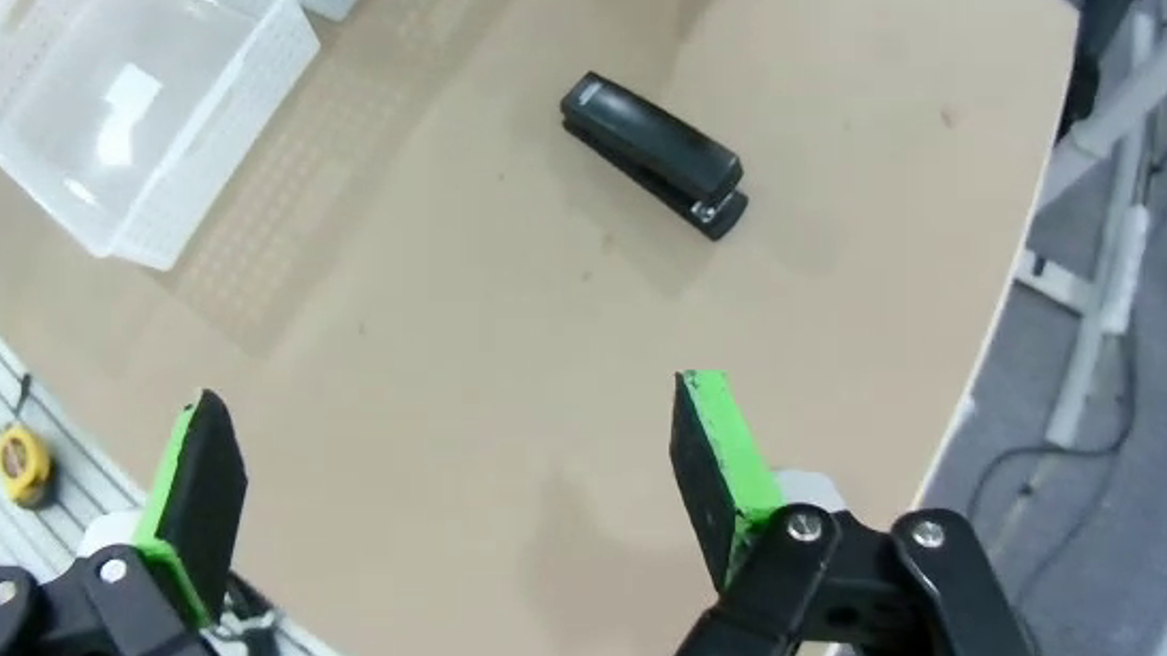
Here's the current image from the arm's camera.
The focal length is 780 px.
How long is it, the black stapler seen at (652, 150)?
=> 118 mm
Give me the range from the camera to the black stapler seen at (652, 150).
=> 404 mm
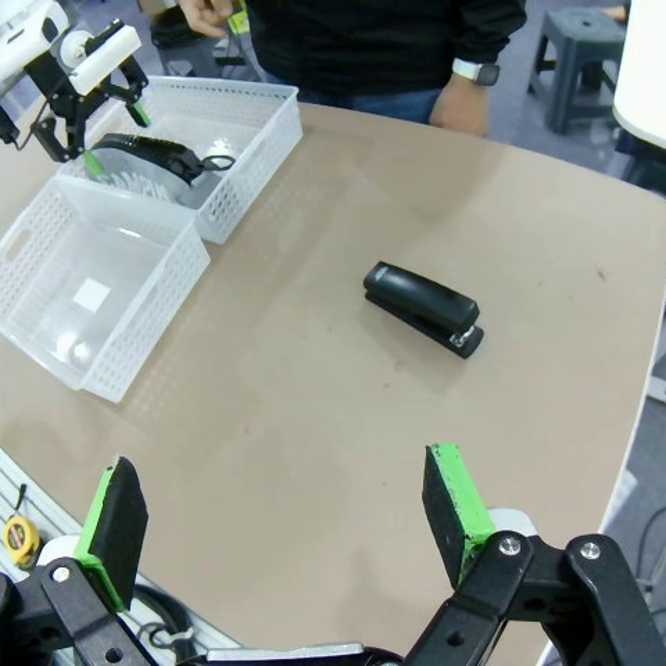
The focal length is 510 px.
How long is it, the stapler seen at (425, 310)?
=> 119 mm
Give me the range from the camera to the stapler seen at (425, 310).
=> 427 mm
